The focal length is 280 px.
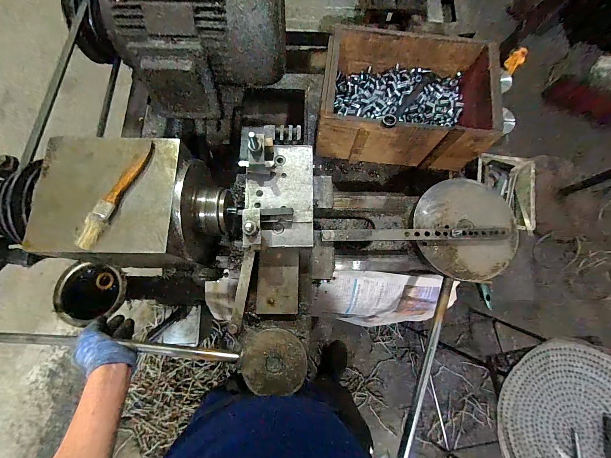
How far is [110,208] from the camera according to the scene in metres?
0.339

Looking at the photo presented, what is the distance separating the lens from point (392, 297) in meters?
0.606

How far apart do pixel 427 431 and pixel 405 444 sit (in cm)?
97.0

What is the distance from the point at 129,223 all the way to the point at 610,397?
1.014 metres

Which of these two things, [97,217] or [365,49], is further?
[365,49]

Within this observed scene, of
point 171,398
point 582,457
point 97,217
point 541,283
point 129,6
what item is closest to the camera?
point 97,217

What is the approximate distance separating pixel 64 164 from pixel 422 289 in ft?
2.116

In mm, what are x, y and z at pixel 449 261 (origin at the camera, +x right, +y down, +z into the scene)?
(256, 58, 496)

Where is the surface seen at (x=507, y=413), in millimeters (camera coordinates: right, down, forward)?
(447, 409, 615)

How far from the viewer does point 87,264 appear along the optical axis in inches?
22.94

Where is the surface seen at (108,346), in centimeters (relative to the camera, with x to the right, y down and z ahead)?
(-30.0, 18.0, 42.5)

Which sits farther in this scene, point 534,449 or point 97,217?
point 534,449

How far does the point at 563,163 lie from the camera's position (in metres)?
1.469

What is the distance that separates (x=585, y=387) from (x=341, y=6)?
1169 mm

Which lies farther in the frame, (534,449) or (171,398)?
(171,398)

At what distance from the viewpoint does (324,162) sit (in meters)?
0.695

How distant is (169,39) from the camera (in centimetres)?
46.3

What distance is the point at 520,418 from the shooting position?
61.6 cm

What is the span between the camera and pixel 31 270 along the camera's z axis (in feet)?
3.799

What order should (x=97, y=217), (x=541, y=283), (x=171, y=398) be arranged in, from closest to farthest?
(x=97, y=217), (x=171, y=398), (x=541, y=283)

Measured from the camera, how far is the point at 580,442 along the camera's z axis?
609mm

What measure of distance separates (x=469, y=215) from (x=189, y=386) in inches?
45.65

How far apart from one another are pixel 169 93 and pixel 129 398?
1249mm
